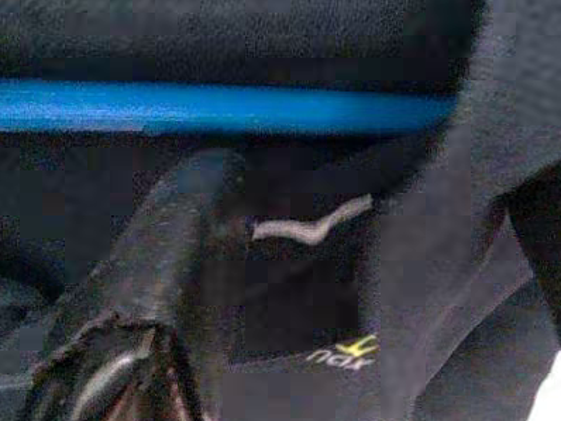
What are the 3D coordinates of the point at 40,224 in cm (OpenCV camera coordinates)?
(-4.4, 0.3, 10.6)

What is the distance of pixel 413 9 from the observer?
86mm

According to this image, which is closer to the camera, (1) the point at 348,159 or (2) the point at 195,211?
(2) the point at 195,211

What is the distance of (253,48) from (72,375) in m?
0.055

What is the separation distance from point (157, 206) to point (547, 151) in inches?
2.05

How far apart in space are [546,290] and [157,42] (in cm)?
6.8

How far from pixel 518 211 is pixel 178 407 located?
0.054 meters

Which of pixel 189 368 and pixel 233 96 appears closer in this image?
pixel 189 368

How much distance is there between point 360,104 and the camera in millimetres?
86

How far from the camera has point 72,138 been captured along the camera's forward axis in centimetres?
8.7

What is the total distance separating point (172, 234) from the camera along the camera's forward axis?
0.219 ft

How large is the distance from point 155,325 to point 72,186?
49mm

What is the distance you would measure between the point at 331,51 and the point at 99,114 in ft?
0.122

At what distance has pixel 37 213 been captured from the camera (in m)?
0.104

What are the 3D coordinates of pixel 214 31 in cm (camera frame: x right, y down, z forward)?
(-1.0, -2.7, 8.5)

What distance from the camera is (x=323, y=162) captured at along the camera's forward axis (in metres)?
0.094

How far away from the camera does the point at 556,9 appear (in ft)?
0.202

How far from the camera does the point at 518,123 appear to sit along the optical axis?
0.230ft

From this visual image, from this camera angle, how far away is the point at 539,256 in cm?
8.1

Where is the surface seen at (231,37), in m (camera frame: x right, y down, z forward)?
(-0.007, -0.026, 0.086)
